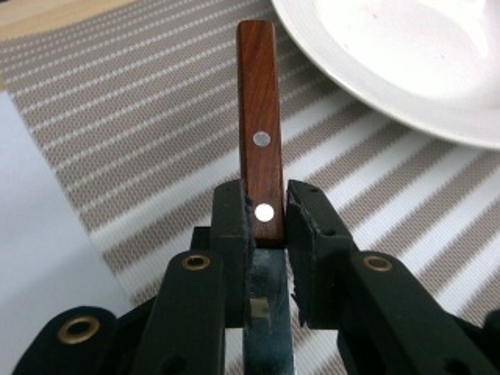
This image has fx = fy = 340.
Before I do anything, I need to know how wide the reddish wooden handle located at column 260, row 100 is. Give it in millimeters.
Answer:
12
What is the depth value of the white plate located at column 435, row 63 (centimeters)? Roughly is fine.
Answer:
21
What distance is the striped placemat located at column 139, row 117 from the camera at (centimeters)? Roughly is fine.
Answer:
18
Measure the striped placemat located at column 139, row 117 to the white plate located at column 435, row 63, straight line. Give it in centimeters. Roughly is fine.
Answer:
18
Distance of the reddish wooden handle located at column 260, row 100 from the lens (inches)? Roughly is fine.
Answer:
4
